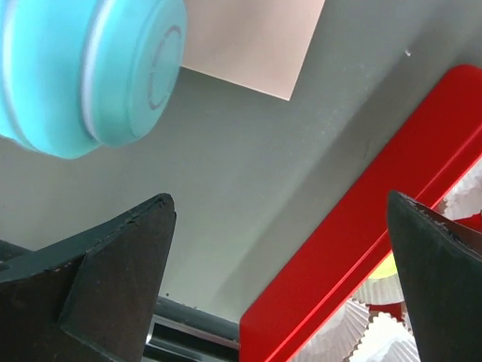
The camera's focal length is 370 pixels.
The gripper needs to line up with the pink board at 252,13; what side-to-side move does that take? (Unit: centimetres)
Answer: left by 1.4 centimetres
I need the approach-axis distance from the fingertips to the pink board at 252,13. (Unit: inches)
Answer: 3.4 inches
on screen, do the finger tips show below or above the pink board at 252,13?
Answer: below
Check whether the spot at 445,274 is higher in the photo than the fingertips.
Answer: no
